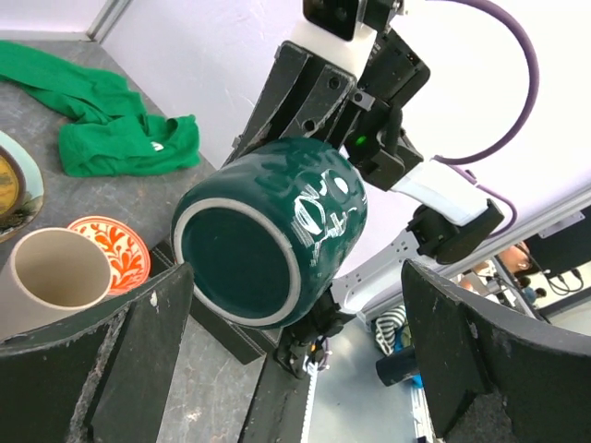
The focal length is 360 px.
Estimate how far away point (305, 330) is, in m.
0.716
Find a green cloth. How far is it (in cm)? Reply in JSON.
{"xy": [109, 137], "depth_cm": 61.1}
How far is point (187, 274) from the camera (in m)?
0.142
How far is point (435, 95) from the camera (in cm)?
76.3
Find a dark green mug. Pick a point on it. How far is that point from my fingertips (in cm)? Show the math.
Where the fingertips would meet: pixel (296, 268), depth: about 14.9 cm
Dark green mug: pixel (265, 231), depth: about 15.5 cm
Forward = object depth - fingertip depth = 15.5 - 14.9 = 0.6 cm
Right of the fingertips: about -1.3 cm
Down from the fingertips: about -1.5 cm
Distance = sqrt(forward^2 + right^2 + down^2) = sqrt(0.6^2 + (-1.3)^2 + (-1.5)^2) = 2.1 cm
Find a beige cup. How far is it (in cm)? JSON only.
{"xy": [56, 272], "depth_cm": 39.1}
